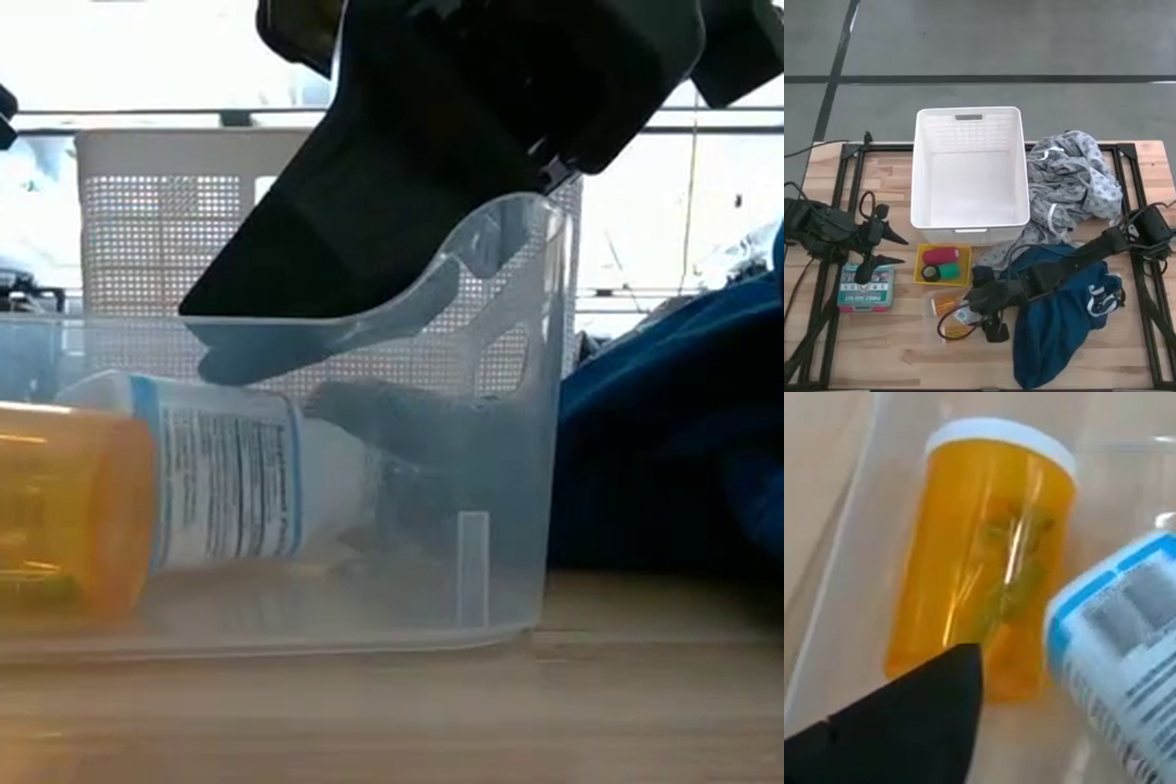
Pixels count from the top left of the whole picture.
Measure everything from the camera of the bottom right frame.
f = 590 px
[request] how much deeper in the frame is the point at column 908, row 609 than the point at column 1127, row 558
Use mm. Digits only.
[reply] 30
[request] how much deeper in the frame is the point at column 850, row 591 than the point at column 1069, row 713
Use mm. Digits only.
[reply] 37
[request] how much deeper in the frame is the point at column 1096, row 558 than the point at column 956, row 679
Use mm. Digits only.
[reply] 96
[request] Tell me if the point at column 908, row 744 is beyond 200 millimetres from the camera. Write 1 for yes and 0 for no.
[reply] 0
[request] What's the spatial distance between the point at column 1127, row 558 and the point at column 850, row 591? Use mm. Digits only.
[reply] 108
[request] Taking depth into account, what's the distance between the point at column 1096, row 558 and the point at column 908, row 609? Use mm. Digits only.
[reply] 65
